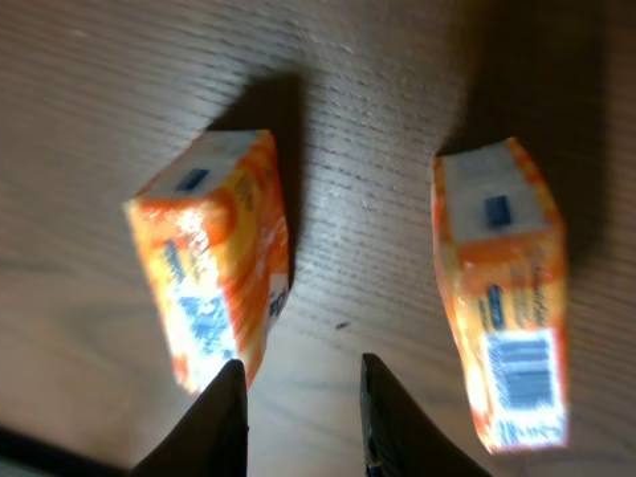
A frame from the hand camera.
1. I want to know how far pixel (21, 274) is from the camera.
Its depth is about 207 mm.
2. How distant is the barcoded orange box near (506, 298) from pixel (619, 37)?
73 mm
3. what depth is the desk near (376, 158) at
Somewhere near 140 mm.
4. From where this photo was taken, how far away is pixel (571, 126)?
Approximately 124 mm.
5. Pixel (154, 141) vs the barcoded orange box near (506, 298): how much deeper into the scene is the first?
50 mm farther.
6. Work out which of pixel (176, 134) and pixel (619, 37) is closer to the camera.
Pixel (619, 37), by the look of it.
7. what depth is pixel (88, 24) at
About 130 mm.
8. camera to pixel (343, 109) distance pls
Roughly 132 mm from the viewpoint.
